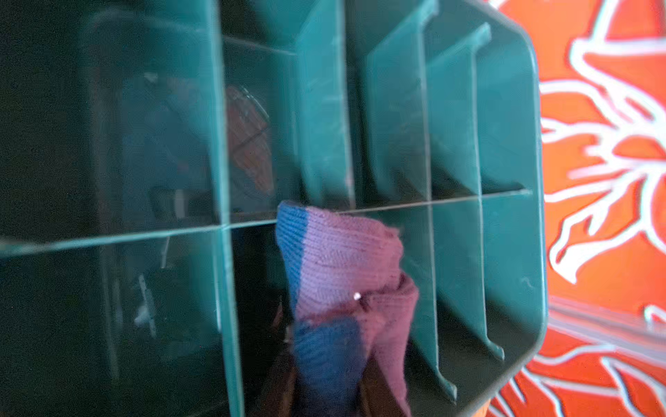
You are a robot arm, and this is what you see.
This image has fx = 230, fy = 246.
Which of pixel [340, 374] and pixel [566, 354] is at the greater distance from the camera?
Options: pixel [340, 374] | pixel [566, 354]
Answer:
pixel [566, 354]
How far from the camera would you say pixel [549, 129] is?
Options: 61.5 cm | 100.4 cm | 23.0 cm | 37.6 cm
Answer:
23.0 cm
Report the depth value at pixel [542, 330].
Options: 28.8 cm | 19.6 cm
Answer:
19.6 cm
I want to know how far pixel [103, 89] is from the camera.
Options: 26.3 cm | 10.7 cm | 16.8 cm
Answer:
10.7 cm
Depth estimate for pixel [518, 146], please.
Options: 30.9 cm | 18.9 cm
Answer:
18.9 cm
